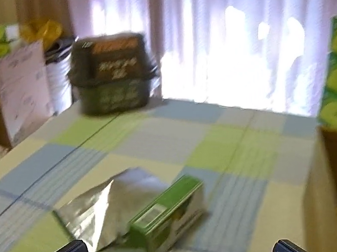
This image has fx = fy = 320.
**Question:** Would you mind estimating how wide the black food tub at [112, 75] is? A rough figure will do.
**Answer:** 196 millimeters

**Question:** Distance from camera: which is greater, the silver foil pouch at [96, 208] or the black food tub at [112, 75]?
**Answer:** the black food tub

